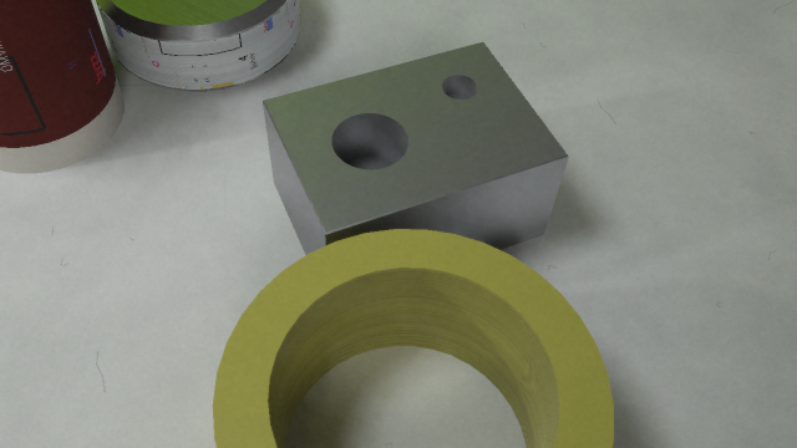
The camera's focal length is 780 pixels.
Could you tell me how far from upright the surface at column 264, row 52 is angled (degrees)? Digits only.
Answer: 0
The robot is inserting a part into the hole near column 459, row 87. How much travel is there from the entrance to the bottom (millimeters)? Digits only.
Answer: 9
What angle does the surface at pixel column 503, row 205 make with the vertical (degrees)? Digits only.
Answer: 0
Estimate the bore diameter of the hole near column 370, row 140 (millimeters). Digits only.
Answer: 26
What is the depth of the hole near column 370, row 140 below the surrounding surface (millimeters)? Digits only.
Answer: 21
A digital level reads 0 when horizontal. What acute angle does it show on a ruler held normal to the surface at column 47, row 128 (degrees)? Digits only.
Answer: 0
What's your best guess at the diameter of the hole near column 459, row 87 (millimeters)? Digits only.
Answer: 13
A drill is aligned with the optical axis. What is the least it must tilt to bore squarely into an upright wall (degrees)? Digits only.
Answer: 53
